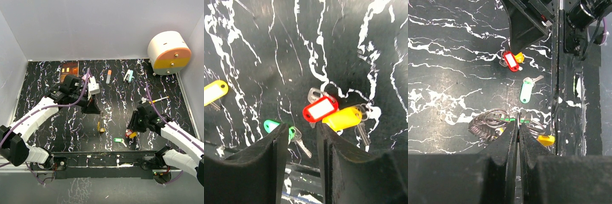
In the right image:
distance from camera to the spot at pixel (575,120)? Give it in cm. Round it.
Approximately 40 centimeters.
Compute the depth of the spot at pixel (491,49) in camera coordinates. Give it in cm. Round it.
It's about 38 centimeters away.
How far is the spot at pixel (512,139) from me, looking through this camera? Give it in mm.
It's about 102 millimeters away.
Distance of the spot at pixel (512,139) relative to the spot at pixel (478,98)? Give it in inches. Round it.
Straight line: 10 inches.
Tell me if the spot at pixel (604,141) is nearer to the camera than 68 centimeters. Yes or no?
Yes.
